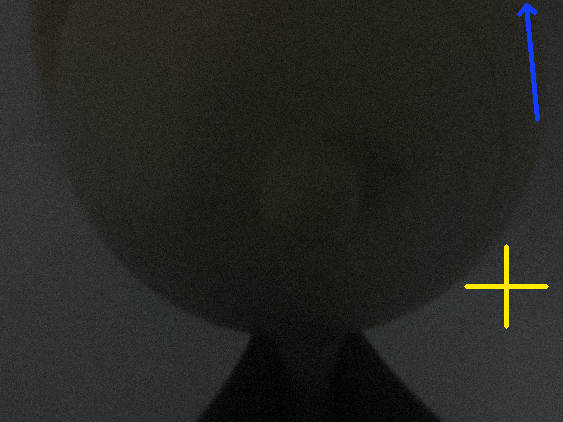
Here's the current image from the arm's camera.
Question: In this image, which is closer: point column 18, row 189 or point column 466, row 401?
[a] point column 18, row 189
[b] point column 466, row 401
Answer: [a] point column 18, row 189

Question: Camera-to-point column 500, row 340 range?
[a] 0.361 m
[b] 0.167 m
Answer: [b] 0.167 m

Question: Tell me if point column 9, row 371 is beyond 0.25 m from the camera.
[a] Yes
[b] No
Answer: [b] No

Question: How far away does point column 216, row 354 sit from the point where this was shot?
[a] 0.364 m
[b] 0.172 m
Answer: [b] 0.172 m

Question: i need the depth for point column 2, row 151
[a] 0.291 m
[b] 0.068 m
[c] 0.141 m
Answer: [c] 0.141 m

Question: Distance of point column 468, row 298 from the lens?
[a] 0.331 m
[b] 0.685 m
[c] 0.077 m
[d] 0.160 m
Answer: [d] 0.160 m

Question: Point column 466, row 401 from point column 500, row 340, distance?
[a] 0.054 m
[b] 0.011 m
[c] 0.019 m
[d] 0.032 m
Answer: [d] 0.032 m

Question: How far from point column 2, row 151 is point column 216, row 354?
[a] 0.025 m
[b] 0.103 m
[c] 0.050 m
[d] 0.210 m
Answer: [b] 0.103 m

